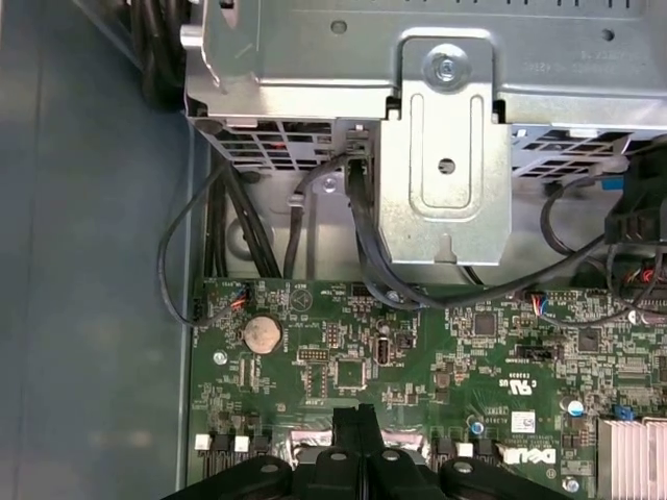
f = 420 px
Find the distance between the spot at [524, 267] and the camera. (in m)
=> 0.244 meters.
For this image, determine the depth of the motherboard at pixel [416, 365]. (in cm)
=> Approximately 22.8 centimeters.
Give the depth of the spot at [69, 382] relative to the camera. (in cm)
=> 12.8 centimeters.
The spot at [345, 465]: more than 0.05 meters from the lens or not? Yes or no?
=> Yes
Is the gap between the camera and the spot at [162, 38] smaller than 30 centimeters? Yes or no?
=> Yes
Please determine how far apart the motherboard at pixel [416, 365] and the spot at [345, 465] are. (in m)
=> About 0.133 meters apart.
